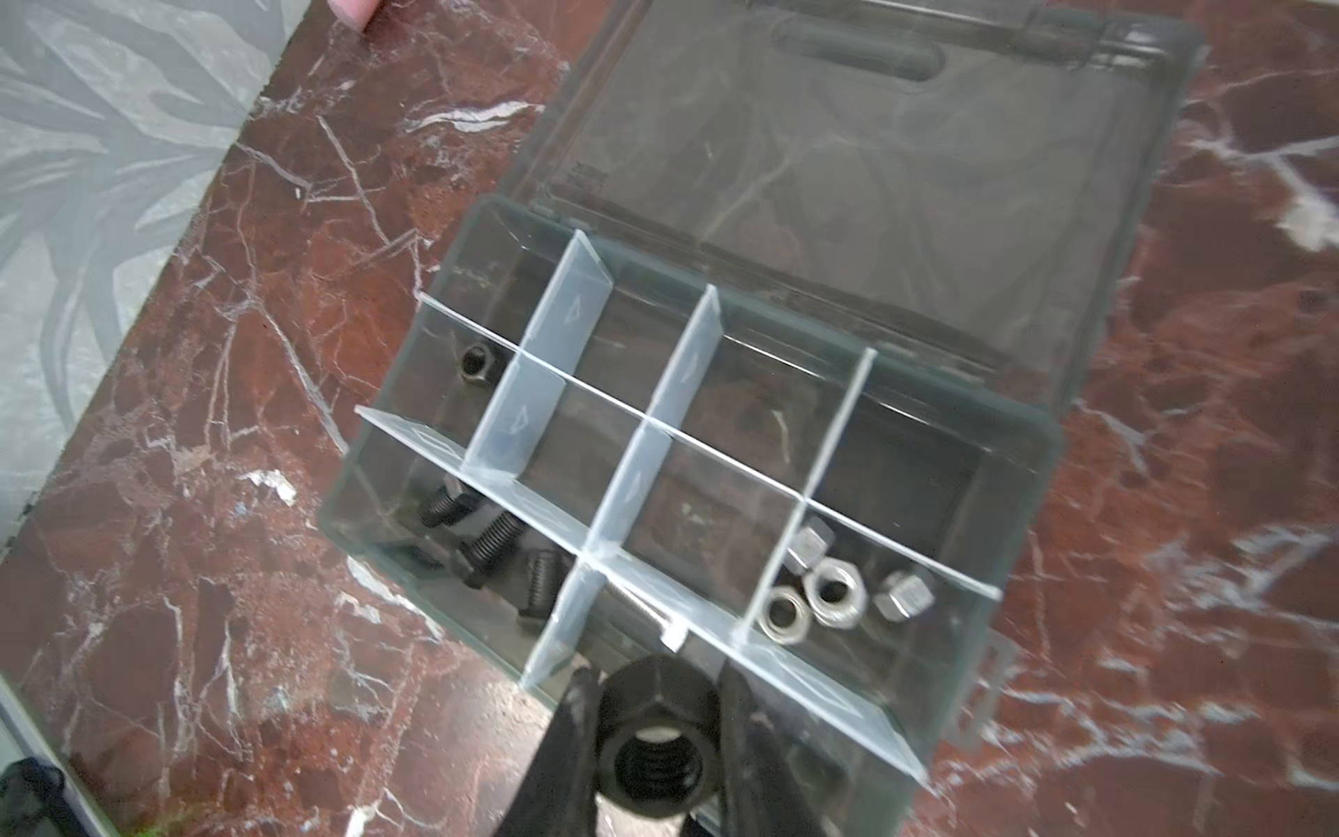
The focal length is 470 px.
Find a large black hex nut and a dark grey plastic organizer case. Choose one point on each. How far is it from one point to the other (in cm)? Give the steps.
Large black hex nut: at (657, 742), depth ≈ 9.1 cm
Dark grey plastic organizer case: at (788, 268), depth ≈ 26.3 cm
Offset in the image plane ≈ 15.6 cm
Depth offset = 26.3 - 9.1 = 17.2 cm
Straight-line distance = √(offset in the image plane² + depth offset²) = √(15.6² + 17.2²) = 23.2 cm
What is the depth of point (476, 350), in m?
0.289
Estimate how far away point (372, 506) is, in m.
0.279
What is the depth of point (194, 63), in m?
0.421
